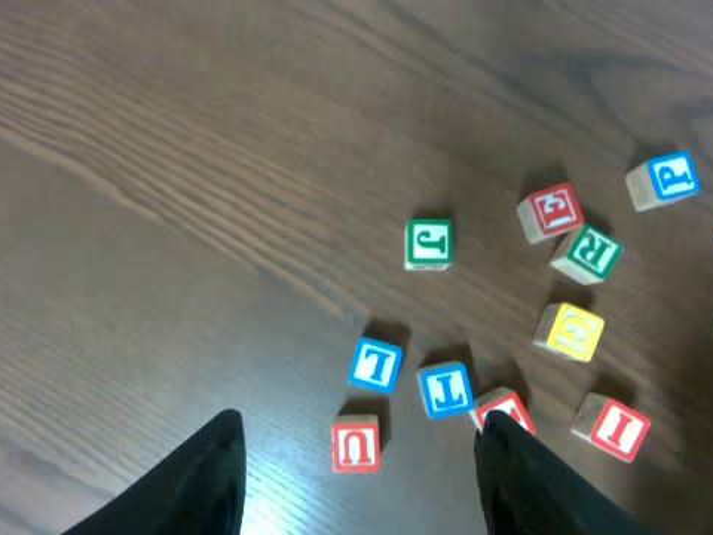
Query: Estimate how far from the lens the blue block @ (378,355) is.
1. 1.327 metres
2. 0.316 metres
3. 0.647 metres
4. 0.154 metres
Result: 2
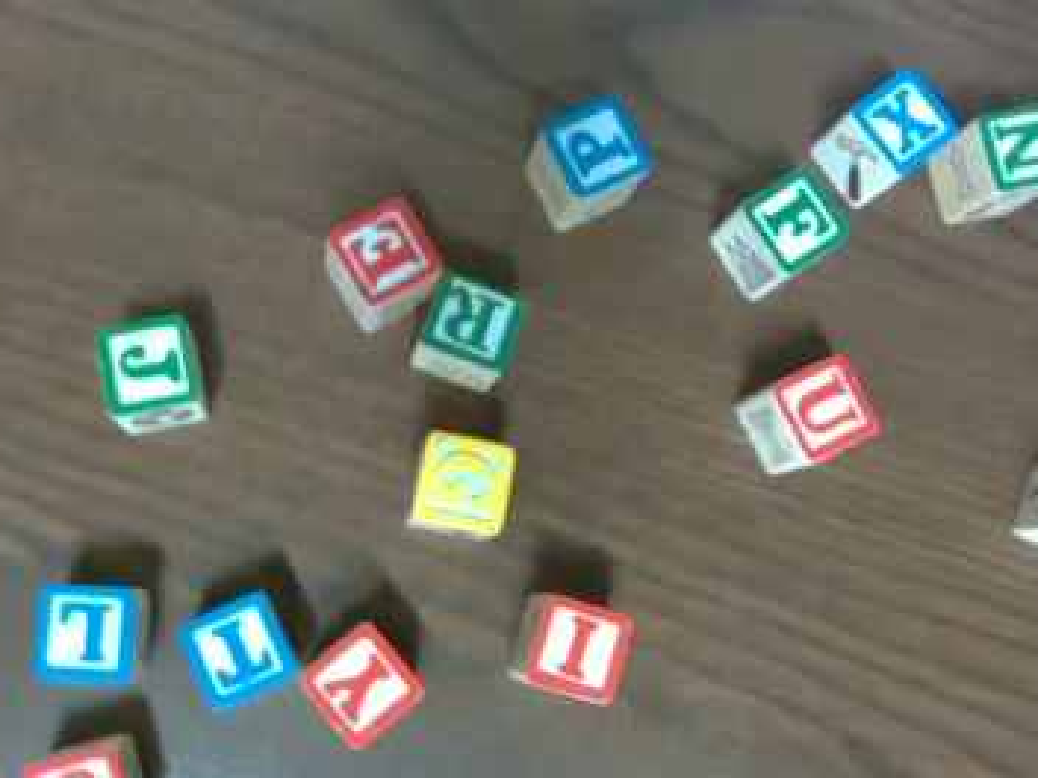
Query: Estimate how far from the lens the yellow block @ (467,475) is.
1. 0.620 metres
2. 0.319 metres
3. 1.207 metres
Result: 2
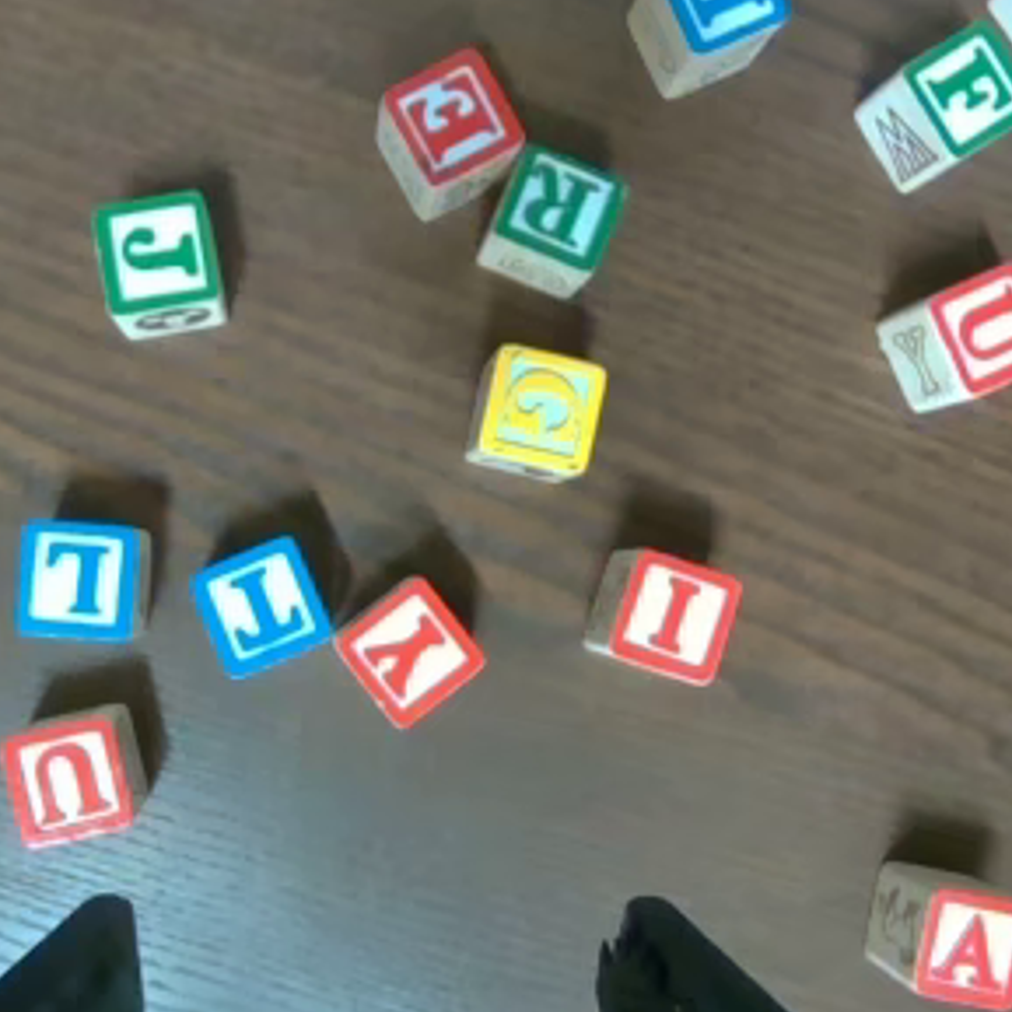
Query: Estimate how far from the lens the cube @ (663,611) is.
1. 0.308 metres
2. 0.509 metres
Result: 1
